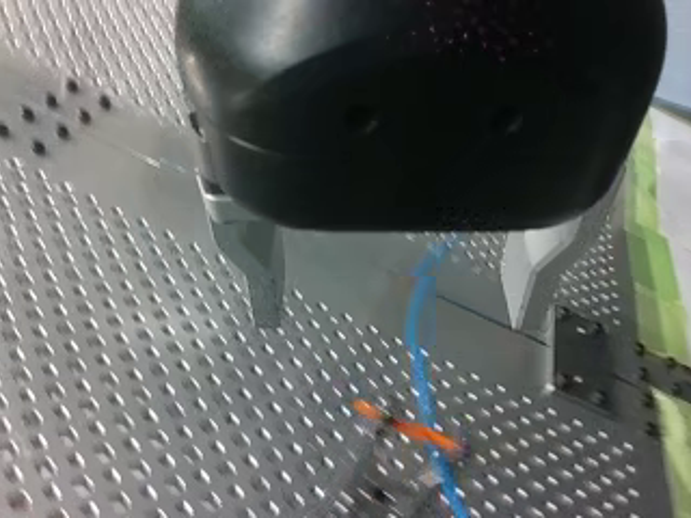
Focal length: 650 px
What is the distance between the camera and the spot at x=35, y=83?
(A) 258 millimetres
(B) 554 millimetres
(B) 554 millimetres
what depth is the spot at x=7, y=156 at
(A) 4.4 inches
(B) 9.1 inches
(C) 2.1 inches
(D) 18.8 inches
(D) 18.8 inches
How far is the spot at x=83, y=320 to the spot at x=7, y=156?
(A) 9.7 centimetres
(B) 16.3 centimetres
(B) 16.3 centimetres
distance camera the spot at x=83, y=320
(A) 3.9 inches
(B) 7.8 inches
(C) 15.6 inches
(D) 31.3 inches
(C) 15.6 inches
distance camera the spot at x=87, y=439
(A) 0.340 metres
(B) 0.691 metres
(A) 0.340 metres
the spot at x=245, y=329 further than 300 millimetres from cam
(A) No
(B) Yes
(B) Yes
